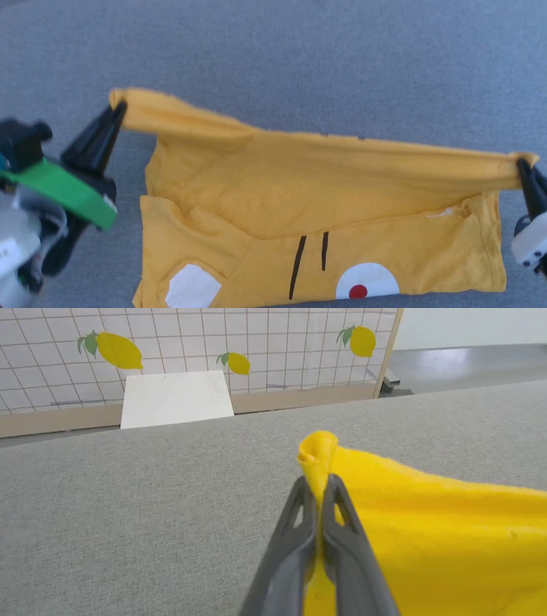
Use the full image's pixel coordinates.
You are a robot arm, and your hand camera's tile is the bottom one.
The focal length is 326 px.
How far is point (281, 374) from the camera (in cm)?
87.2
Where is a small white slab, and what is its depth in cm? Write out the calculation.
Pixel: (176, 399)
Edge pixels: (124, 402), (228, 392)
Apparent span = sqrt((228 - 124)^2 + (402 - 392)^2) = 104 px
True span: about 22.1 cm
Distance from the camera = focal length * true span / apparent span = 326 * 22.1 / 104 = 69.3 cm
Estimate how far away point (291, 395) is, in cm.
93.0
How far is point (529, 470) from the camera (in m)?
0.320
